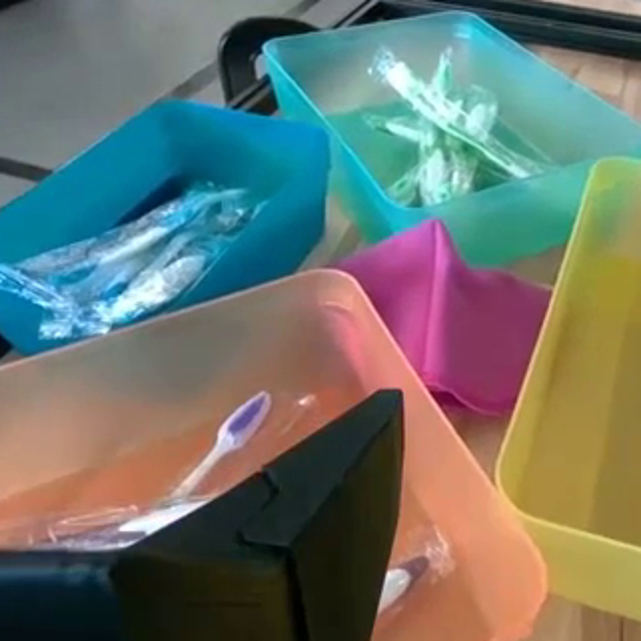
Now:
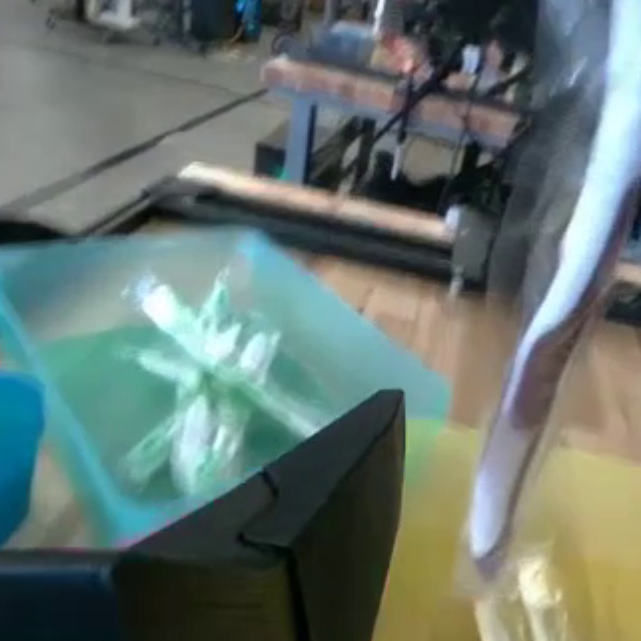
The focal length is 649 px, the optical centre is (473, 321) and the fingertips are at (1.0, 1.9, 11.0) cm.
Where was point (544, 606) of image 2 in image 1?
out of view
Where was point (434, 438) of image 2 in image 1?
[639, 176]
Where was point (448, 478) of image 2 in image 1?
out of view
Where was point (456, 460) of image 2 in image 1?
out of view
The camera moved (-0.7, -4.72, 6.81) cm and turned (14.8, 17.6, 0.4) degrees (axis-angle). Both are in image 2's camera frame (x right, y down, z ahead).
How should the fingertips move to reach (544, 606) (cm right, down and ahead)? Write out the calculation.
Same point in image 1: out of view, so can't triangulate
Depth ~ 32.6 cm
Right of the camera = (x - centre x) * depth / focal length = (544 - 473) * 32.6 / 649 = 3.6 cm
Down from the camera = (y - centre y) * depth / focal length = (606 - 321) * 32.6 / 649 = 14.3 cm
From the fingertips = (right, down, depth) - fingertips = (3.6, 14.3, 32.6) - (1.0, 1.9, 11.0) = (2.6, 12.4, 21.6) cm
Between the fingers? no
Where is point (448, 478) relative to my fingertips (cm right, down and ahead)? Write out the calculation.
Same point in image 1: out of view, so can't triangulate
Depth ~ 35.5 cm
Right of the camera = (x - centre x) * depth / focal length = (448 - 473) * 35.5 / 649 = -1.4 cm
Down from the camera = (y - centre y) * depth / focal length = (478 - 321) * 35.5 / 649 = 8.6 cm
From the fingertips = (right, down, depth) - fingertips = (-1.4, 8.6, 35.5) - (1.0, 1.9, 11.0) = (-2.4, 6.7, 24.5) cm
Between the fingers? no
